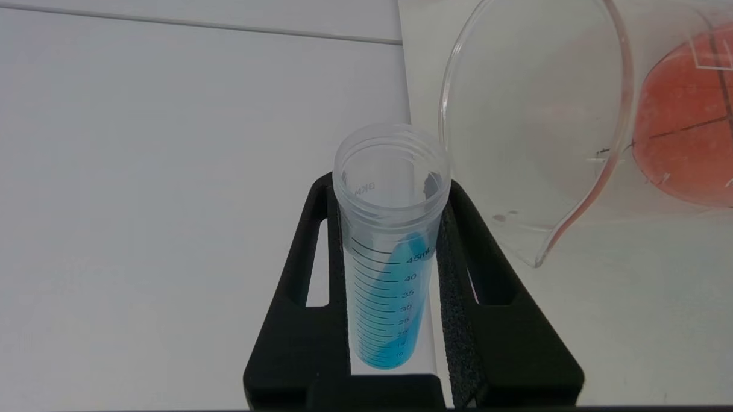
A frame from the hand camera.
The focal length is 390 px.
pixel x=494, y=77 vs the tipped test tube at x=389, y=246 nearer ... The tipped test tube at x=389, y=246
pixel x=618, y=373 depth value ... 22.0 centimeters
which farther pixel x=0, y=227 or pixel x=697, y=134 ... Pixel x=0, y=227
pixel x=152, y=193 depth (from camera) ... 31.9 centimeters
